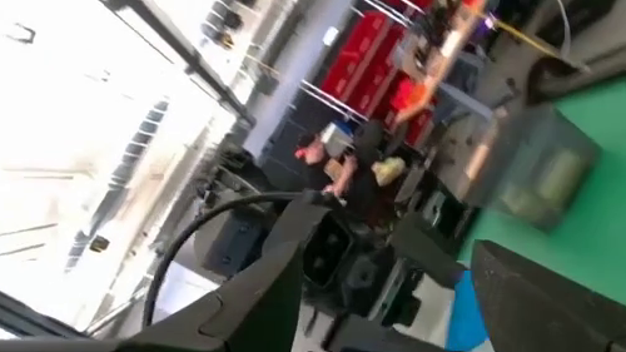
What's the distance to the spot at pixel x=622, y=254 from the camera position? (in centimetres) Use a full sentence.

Looking through the camera, the spot at pixel x=622, y=254 is about 33cm away.

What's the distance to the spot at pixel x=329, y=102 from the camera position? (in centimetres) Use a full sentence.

Looking through the camera, the spot at pixel x=329, y=102 is about 379cm away.

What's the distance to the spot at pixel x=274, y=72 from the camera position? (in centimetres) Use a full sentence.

Looking through the camera, the spot at pixel x=274, y=72 is about 413cm away.

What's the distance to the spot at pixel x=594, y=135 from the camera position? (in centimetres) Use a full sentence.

Looking through the camera, the spot at pixel x=594, y=135 is about 46cm away.

